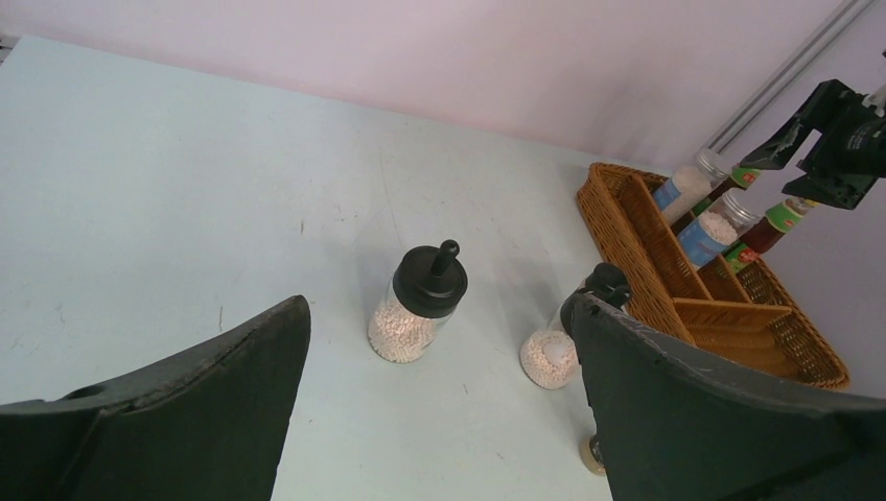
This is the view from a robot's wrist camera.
Looking at the image, is the jar near (x=428, y=282) situated on the gripper's left or right? Use a full sentence. Compared with the jaws, the jar near (x=428, y=282) is off to the left.
What is the remaining forward travel for the fingers to reach the jar near (x=428, y=282)? Use a full sentence. Along the gripper's pointing direction, the jar near (x=428, y=282) lies ahead of the fingertips by 13.5 centimeters.
